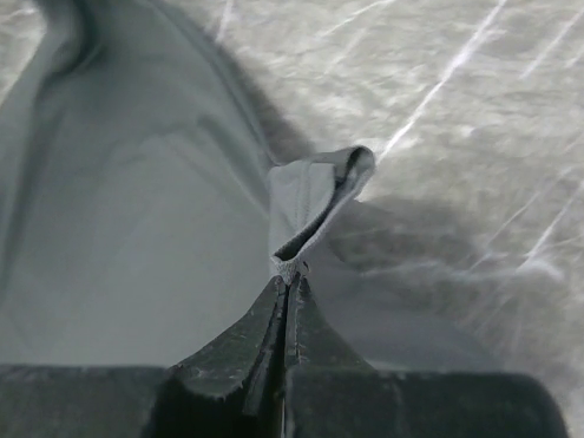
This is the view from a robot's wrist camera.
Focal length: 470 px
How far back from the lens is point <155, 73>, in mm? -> Approx. 425 mm
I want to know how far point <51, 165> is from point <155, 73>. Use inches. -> Approx. 5.8 in
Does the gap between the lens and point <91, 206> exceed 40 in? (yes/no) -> No
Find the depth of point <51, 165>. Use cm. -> Approx. 47.0 cm
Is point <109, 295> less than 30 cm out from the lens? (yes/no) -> No
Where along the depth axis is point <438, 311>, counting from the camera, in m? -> Approx. 0.298 m
